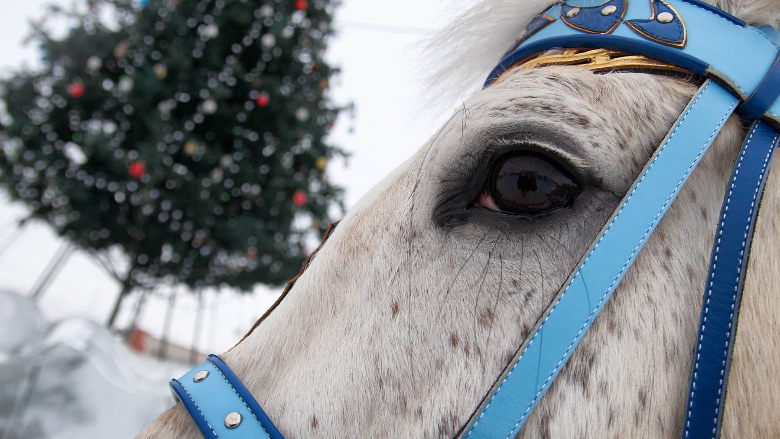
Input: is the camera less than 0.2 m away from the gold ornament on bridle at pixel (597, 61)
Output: No.
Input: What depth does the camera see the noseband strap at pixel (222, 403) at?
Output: 0.241 m.
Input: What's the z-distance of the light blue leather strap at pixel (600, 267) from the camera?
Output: 0.219 m.
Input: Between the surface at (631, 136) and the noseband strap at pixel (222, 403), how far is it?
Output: 0.218 m.
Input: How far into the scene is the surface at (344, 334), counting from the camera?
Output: 0.242 m.
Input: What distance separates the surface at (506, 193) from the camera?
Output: 0.241 m.
